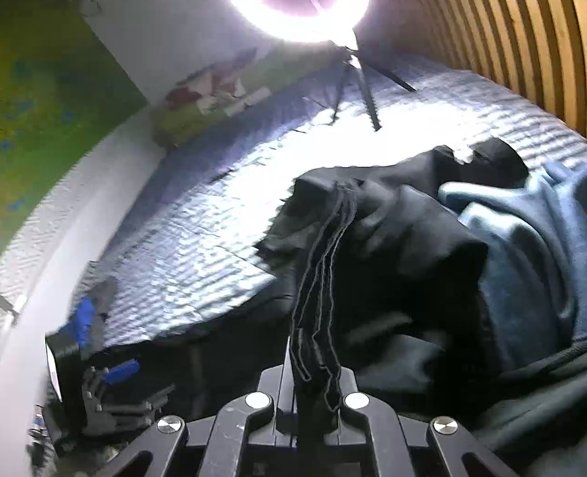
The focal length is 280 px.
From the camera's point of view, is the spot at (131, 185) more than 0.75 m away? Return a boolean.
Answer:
True
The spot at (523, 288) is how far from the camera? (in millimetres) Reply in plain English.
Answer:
From the lens, the spot at (523, 288) is about 105 mm away.
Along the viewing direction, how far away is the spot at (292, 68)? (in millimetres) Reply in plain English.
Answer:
Measured from the camera, the spot at (292, 68) is 1093 mm away.
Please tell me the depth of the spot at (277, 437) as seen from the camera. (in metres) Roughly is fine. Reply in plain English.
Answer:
The spot at (277, 437) appears at a camera distance of 0.06 m.
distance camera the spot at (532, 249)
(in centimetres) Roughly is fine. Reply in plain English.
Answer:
The spot at (532, 249) appears at a camera distance of 10 cm.
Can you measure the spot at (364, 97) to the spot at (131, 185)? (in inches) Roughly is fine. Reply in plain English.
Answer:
The Euclidean distance from the spot at (364, 97) to the spot at (131, 185) measures 45 in.
